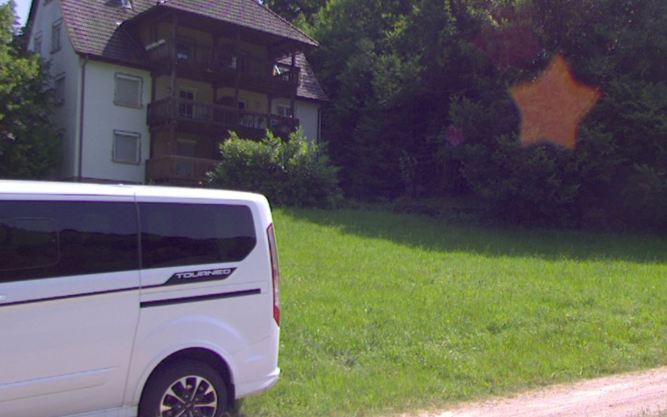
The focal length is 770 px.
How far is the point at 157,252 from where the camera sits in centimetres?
602

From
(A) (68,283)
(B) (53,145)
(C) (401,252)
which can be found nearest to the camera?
(A) (68,283)

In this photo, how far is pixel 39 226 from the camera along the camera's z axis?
5.74 metres

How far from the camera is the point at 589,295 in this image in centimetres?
1397

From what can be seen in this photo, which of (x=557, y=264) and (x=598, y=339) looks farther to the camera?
(x=557, y=264)

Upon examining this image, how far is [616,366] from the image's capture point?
29.5 ft

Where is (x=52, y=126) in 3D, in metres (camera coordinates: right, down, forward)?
(-13.51, -3.78, 38.70)

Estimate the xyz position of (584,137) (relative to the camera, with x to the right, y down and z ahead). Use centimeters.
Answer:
(1003, -270, 3018)

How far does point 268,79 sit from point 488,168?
1518 cm

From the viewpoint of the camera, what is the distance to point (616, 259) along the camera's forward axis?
23969mm

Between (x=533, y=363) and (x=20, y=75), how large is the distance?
33.7m

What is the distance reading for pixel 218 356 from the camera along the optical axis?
6.55 metres

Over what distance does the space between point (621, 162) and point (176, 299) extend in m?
29.7

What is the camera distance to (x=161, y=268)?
20.0ft

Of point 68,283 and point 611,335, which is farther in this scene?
point 611,335

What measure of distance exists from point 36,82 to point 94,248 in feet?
115

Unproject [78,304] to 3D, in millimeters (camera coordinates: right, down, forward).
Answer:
(-1838, 675, 5737)

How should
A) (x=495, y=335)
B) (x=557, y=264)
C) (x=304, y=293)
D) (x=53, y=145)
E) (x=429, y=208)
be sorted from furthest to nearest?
(x=53, y=145) → (x=429, y=208) → (x=557, y=264) → (x=304, y=293) → (x=495, y=335)

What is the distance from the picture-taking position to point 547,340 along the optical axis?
32.7ft

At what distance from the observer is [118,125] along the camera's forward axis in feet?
131

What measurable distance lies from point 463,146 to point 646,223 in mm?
8409

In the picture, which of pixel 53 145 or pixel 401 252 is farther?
pixel 53 145

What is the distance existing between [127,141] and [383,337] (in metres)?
32.4
